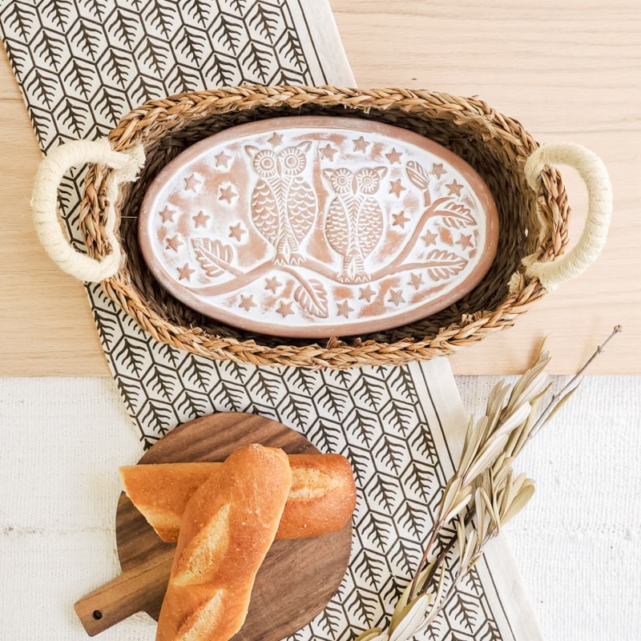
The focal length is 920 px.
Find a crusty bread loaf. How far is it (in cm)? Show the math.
Position in the image: (300, 514)
Edge pixels: (125, 491), (354, 496)
Span in pixels = sqrt((354 - 125)^2 + (496 - 491)^2) = 229 px
Real span: about 16.1 cm
Depth = focal length * real span / span in pixels = 920 * 16.1 / 229 = 64.7 cm
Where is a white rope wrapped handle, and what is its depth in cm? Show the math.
Position in the image: (594, 210)
Edge pixels: (570, 277), (576, 144)
Span in pixels = sqrt((576 - 570)^2 + (277 - 144)^2) = 133 px
Real span: about 8.3 cm
Depth = focal length * real span / span in pixels = 920 * 8.3 / 133 = 57.4 cm
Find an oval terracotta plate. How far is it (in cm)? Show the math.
Position in the image: (319, 227)
Edge pixels: (141, 227), (497, 227)
Span in pixels = 497 - 141 = 356 px
Real span: about 25.3 cm
Depth = focal length * real span / span in pixels = 920 * 25.3 / 356 = 65.4 cm
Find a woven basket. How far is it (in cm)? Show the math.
Position in the image: (382, 106)
Edge pixels: (38, 214), (606, 222)
Span in pixels = sqrt((606 - 38)^2 + (222 - 214)^2) = 568 px
Real span: about 38.6 cm
Depth = focal length * real span / span in pixels = 920 * 38.6 / 568 = 62.5 cm
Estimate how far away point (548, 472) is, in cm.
71.0
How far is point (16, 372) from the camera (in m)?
0.68
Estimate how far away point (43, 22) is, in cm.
65.2
